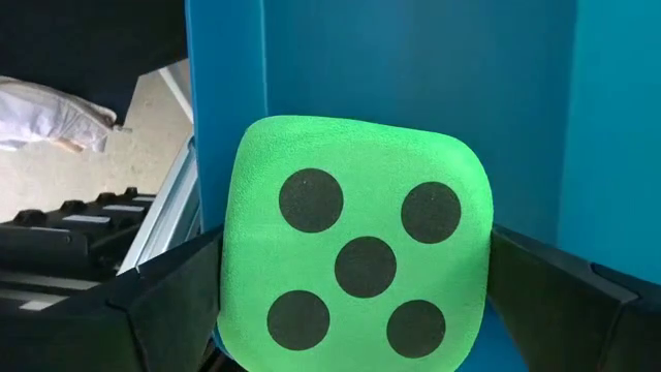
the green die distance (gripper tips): 0.8 inches
